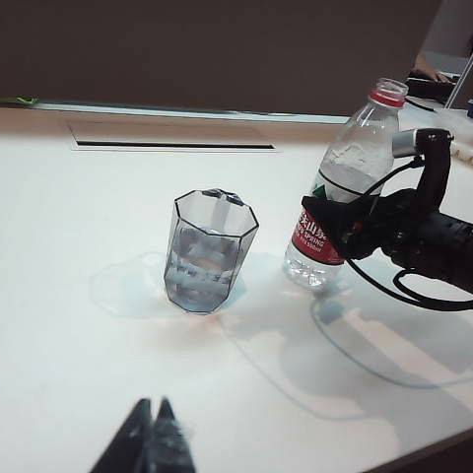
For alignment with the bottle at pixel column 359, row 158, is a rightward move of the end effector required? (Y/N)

Y

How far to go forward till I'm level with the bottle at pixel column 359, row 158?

356 millimeters or so.

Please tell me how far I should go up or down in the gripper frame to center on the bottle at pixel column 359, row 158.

Shift 64 millimeters down.

